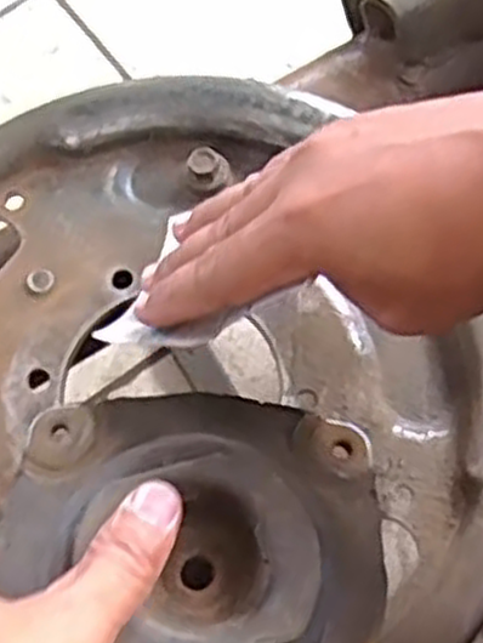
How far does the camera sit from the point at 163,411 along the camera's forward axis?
34.6cm

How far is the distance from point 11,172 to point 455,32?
22.7 cm

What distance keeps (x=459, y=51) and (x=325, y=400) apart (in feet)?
0.663

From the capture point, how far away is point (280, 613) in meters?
0.298

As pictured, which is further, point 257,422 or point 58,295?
point 58,295

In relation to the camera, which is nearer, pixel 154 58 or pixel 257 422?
pixel 257 422

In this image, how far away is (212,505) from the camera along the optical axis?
1.084ft

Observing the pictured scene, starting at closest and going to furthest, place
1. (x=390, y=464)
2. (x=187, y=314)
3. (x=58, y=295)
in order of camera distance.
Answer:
(x=187, y=314), (x=390, y=464), (x=58, y=295)

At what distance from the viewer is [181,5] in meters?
0.920

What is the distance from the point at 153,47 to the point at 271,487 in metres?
0.676

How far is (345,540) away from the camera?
32.8cm

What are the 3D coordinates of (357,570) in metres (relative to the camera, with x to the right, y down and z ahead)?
(0.041, 0.088, 0.323)

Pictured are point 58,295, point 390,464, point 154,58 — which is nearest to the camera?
point 390,464

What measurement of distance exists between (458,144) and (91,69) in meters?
0.670

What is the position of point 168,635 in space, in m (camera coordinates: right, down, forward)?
(-0.024, 0.101, 0.296)

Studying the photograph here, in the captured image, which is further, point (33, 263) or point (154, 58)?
point (154, 58)

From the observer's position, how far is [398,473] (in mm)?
372

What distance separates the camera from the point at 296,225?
284 mm

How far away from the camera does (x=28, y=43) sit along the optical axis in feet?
2.950

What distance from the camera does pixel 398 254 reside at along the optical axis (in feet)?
0.904

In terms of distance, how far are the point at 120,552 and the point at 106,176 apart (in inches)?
8.09

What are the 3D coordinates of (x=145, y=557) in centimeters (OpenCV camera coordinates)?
(-3.0, 7.3, 28.6)

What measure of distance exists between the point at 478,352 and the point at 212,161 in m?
0.143
